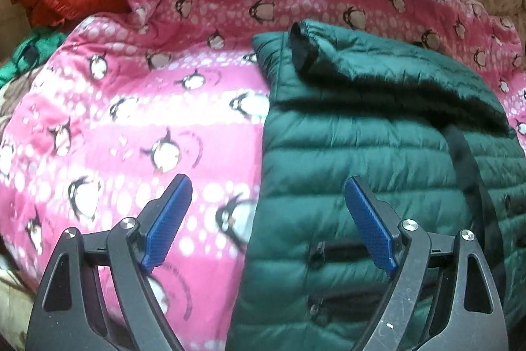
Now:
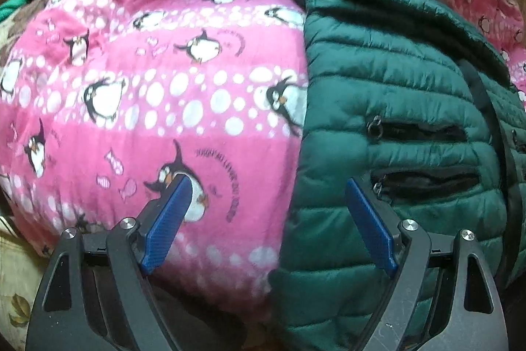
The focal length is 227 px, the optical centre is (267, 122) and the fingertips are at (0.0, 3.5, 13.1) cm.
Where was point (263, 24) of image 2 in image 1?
[224, 122]
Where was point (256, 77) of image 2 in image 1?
[208, 196]
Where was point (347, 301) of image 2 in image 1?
out of view
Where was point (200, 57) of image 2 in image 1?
[162, 166]
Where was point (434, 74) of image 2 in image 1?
[408, 168]
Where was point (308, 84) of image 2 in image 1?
[258, 202]
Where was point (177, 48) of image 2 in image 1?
[142, 153]
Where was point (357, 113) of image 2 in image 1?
[301, 239]
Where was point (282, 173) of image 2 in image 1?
[229, 289]
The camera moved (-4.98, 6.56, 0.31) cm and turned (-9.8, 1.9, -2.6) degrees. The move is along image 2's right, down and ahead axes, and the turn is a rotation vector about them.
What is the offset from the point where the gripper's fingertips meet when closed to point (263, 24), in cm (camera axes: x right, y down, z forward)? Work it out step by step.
Match in image 1: (224, 122)
Lens distortion: too large to triangulate
Depth ≈ 24.2 cm
Right of the camera ≈ -0.5 cm
Down from the camera ≈ -11.2 cm
Offset = (right, down, depth) - fingertips = (-0.5, -11.2, 24.2) - (0.0, 3.5, 13.1) = (-0.5, -14.7, 11.1) cm
If I closed now, would that point be between the fingertips? no
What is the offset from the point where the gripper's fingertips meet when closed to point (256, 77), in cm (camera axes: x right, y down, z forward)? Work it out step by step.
Match in image 1: (208, 196)
Lens distortion: small
Corrected for the turn = (208, 196) rotated by (9.8, -1.9, 2.6) degrees = (200, 153)
Shift in y = 153 - 77 = 76 px
Pixels from centre = 153 - 122 = 31 px
Depth = (focal length · move down - pixels from centre · move ahead) / shift = (227 · 6.56 - 31 · 0.31) / 76 = (1489.12 - 9.61) / 76 = 1479.51 / 76 = 19.5 cm
Right of the camera = (x - centre x) · depth / focal length = (256 - 267) · 19.5 / 227 = -0.9 cm
Down from the camera = (y - centre y) · depth / focal length = (77 - 122) · 19.5 / 227 = -3.9 cm
Offset = (right, down, depth) - fingertips = (-0.9, -3.9, 19.5) - (0.0, 3.5, 13.1) = (-0.9, -7.4, 6.4) cm
If I closed now, would that point be between the fingertips? no
